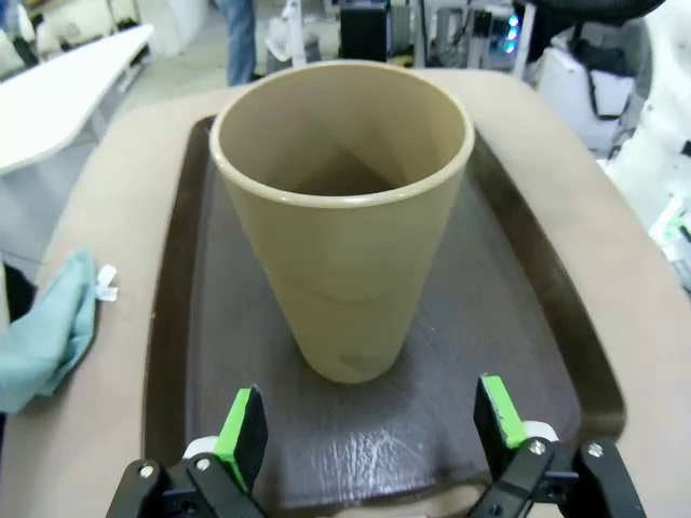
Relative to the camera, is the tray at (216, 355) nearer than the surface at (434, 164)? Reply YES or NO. NO
